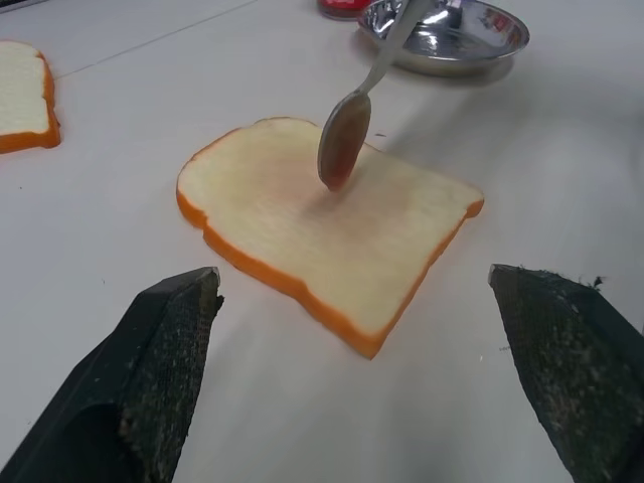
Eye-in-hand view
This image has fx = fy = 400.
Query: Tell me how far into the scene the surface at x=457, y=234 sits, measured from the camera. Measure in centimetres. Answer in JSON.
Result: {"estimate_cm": 20.0}
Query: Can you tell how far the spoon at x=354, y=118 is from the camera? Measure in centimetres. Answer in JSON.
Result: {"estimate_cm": 17.0}
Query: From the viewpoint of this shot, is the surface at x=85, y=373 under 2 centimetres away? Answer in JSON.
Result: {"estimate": false}
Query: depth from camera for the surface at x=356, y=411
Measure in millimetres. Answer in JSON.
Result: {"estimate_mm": 141}
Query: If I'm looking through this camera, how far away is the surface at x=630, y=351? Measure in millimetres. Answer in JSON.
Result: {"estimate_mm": 60}
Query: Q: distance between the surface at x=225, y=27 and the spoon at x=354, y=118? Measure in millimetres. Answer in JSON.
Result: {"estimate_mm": 258}
